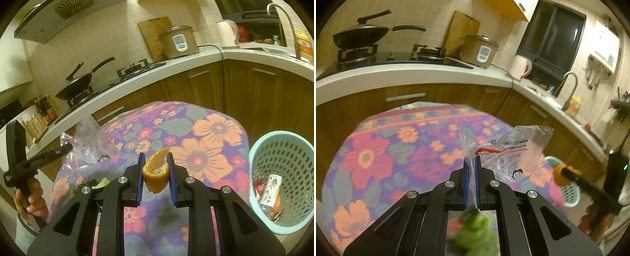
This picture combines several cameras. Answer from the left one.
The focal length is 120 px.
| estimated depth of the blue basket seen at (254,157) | 21 cm |
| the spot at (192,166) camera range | 19 cm |
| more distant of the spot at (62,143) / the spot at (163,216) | The spot at (62,143) |
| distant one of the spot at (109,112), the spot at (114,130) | The spot at (109,112) |
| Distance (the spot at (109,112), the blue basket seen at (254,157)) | 57 cm |
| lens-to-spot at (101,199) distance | 6 cm |
